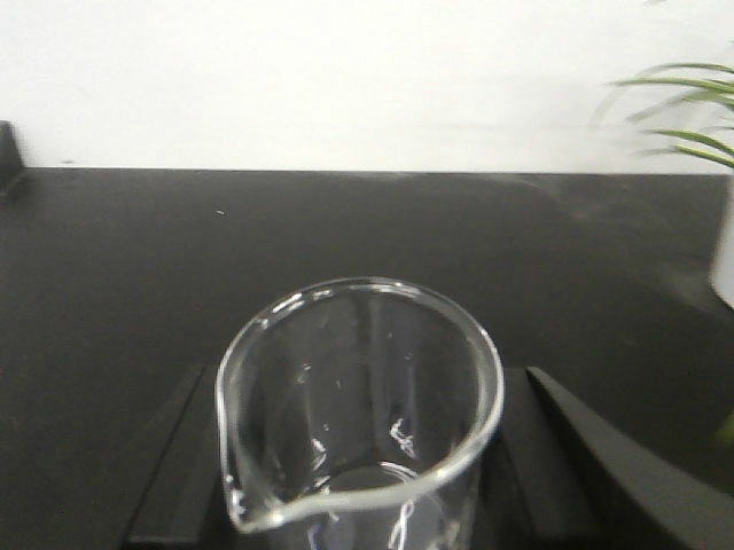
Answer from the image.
**The potted plant @ x=726, y=250 is how far from the camera, in cm? Number only.**
60.3

**From the camera's point of view, which is nearer: the spot at x=712, y=507 or the spot at x=399, y=304?**
spot at x=712, y=507

**I want to know how far the spot at x=687, y=503 is from the camera. Use cm. Number only.**
6.9

**So is the spot at x=393, y=285 further from the camera than 8 cm, would you say? True or false?**
True.

**Range to the spot at x=190, y=331, in cm? Number only.**
52.5

**How far from the camera would you say the spot at x=594, y=469 is, in cm? Number only.**
8.1

**At what distance from the camera does the spot at x=16, y=169 appear, in cm? Number only.**
76.5

